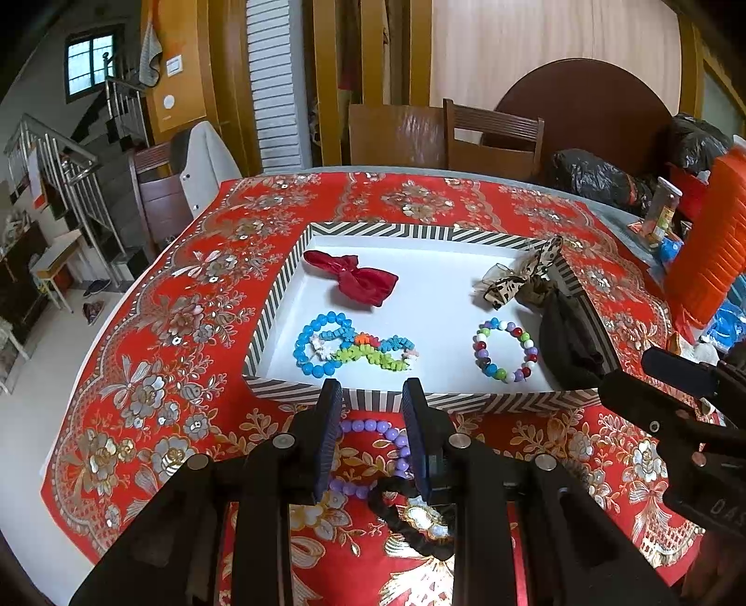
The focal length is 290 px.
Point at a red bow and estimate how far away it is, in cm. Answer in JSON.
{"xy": [366, 285], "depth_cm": 28.5}
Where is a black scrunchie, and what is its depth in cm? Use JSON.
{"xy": [441, 550], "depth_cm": 13.2}
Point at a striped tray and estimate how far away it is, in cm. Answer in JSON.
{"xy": [278, 390], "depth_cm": 20.0}
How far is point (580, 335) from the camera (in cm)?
21.1
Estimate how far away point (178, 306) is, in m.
0.300
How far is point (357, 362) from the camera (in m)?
0.245
